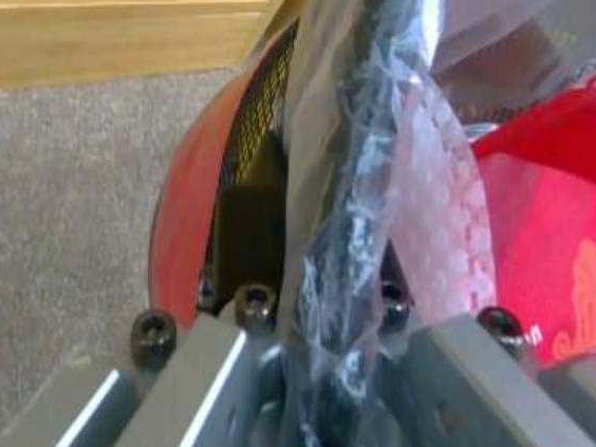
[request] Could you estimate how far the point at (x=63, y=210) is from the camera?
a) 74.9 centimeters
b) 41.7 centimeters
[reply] b
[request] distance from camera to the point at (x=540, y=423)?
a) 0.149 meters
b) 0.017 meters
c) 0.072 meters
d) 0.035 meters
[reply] c
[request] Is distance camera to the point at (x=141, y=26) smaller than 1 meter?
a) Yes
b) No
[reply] a
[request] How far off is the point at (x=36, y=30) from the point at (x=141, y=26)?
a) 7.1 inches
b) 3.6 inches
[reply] b
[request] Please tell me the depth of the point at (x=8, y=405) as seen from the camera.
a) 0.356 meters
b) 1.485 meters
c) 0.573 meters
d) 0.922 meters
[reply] a
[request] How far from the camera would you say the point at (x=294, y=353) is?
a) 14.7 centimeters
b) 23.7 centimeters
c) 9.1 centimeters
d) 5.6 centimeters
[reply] c
